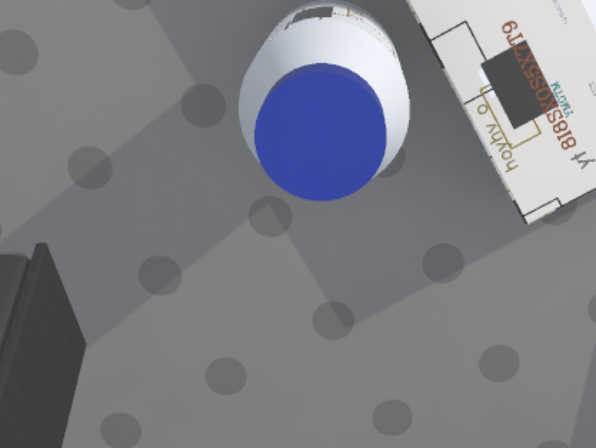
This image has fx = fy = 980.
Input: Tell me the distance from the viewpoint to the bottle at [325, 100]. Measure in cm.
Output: Approx. 21.8 centimetres
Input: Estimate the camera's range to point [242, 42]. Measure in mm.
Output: Approx. 318 millimetres
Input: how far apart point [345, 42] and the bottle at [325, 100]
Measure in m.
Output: Approx. 0.027 metres
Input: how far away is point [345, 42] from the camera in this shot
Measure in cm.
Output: Approx. 23.9 centimetres
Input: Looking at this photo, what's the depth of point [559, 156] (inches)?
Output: Approx. 11.4 inches
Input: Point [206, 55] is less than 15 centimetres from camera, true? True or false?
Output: False
